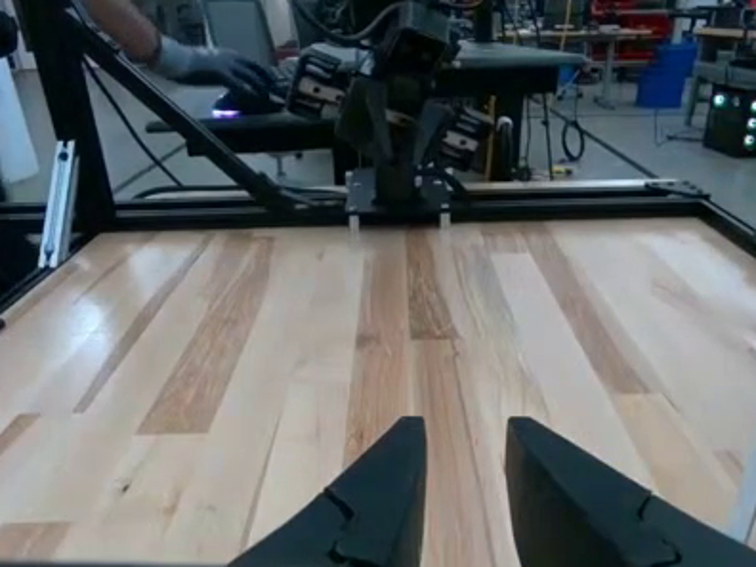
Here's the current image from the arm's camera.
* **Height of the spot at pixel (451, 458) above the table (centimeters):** 0.0
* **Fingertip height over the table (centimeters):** 17.4
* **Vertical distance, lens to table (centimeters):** 24.4
